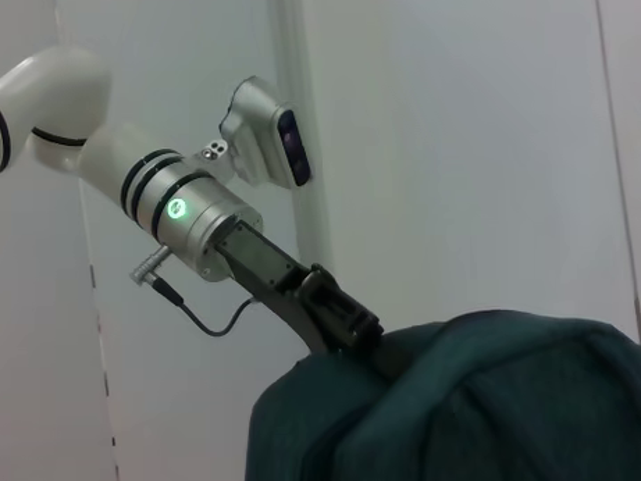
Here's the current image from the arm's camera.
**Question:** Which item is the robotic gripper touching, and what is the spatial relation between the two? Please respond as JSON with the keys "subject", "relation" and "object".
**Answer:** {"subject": "robotic gripper", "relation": "on", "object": "dark teal fabric item"}

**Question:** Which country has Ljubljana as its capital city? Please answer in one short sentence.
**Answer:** Ljubljana is the capital city of Slovenia.

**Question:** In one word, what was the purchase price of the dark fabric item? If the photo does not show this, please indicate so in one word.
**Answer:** Unknown

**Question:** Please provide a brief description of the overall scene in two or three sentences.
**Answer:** A white and silver robotic arm extends from the left, with its black gripper reaching down to a dark teal fabric item in the lower right. A camera-like device is mounted on the arm, and a small green light glows on its surface. The background consists of plain, pale panels.

**Question:** Work out how far pixel (x=146, y=32) is from the camera's viewpoint. In centimetres, please. Reply in plain English.
**Answer:** Roughly 147 cm.

**Question:** Tell me the distance from the viewpoint to the pale panelled wall at (x=459, y=88). In centimetres, please. Reply in plain English.
**Answer:** 96 cm or so.

